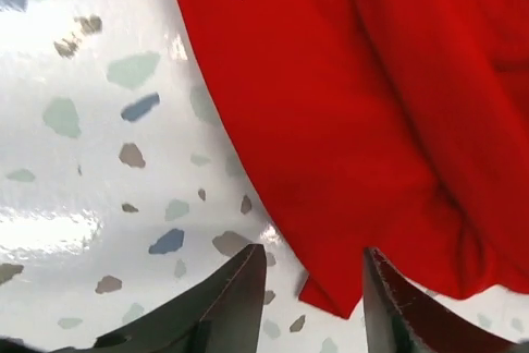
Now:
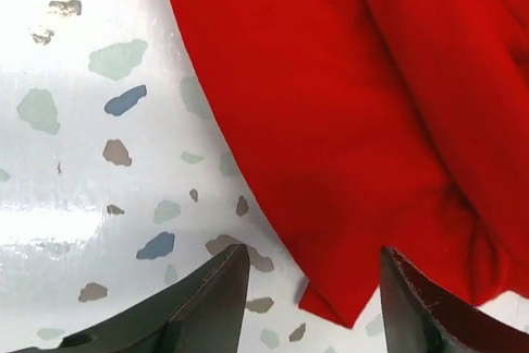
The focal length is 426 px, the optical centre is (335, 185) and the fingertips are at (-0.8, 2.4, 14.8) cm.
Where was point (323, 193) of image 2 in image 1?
[321, 192]
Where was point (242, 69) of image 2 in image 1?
[246, 78]
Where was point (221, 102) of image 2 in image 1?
[227, 108]
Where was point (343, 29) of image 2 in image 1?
[338, 42]
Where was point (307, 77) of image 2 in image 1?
[305, 86]
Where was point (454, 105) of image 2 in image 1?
[439, 111]
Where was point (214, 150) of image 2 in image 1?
[220, 154]
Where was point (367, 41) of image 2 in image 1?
[360, 53]
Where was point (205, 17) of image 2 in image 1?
[213, 32]
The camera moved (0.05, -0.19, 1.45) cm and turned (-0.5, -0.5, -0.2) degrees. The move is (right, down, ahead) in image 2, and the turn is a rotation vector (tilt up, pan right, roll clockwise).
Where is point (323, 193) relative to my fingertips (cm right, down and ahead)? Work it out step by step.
Same point in image 1: (321, 192)
Lens distortion: small
With the camera's turn undone = (321, 192) rotated by (0.5, 0.5, 0.2) degrees = (325, 188)
Shift in y = 188 - 193 = -5 px, too small to triangulate
Depth by eye ~ 17.2 cm
Right of the camera = (x - centre x) * depth / focal length = (323 - 335) * 17.2 / 426 = -0.5 cm
Down from the camera = (y - centre y) * depth / focal length = (193 - 185) * 17.2 / 426 = 0.3 cm
Offset = (right, down, depth) - fingertips = (-0.5, 0.3, 17.2) - (-0.8, 2.4, 14.8) = (0.3, -2.1, 2.4) cm
Between the fingers? no
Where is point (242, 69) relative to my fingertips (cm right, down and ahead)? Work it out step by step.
Same point in image 1: (246, 78)
Lens distortion: small
With the camera's turn undone = (246, 78) rotated by (0.5, 0.5, 0.2) degrees = (250, 74)
Shift in x = 250 - 242 = 8 px, too small to triangulate
Depth by eye ~ 15.6 cm
Right of the camera = (x - centre x) * depth / focal length = (242 - 335) * 15.6 / 426 = -3.4 cm
Down from the camera = (y - centre y) * depth / focal length = (69 - 185) * 15.6 / 426 = -4.2 cm
Offset = (right, down, depth) - fingertips = (-3.4, -4.2, 15.6) - (-0.8, 2.4, 14.8) = (-2.6, -6.6, 0.8) cm
Between the fingers? no
